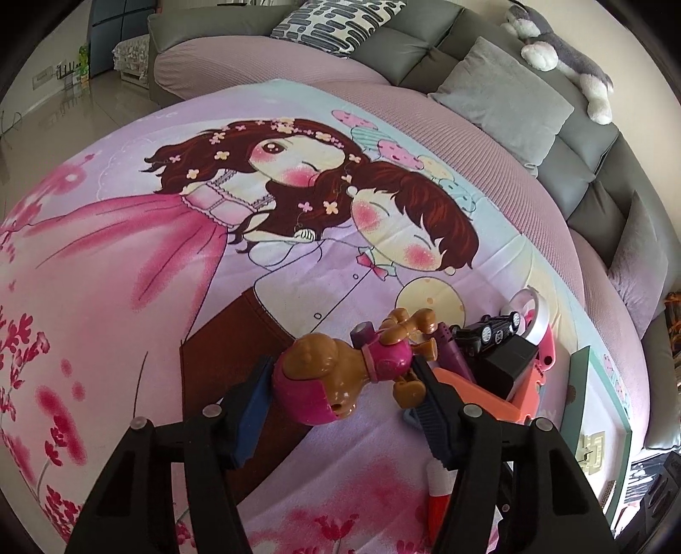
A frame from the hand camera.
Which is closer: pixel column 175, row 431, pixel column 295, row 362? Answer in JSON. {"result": "pixel column 175, row 431"}
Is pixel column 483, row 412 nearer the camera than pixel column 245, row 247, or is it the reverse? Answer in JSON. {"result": "pixel column 483, row 412"}
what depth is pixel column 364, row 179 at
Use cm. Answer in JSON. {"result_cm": 22.5}
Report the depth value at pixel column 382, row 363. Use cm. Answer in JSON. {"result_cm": 10.0}
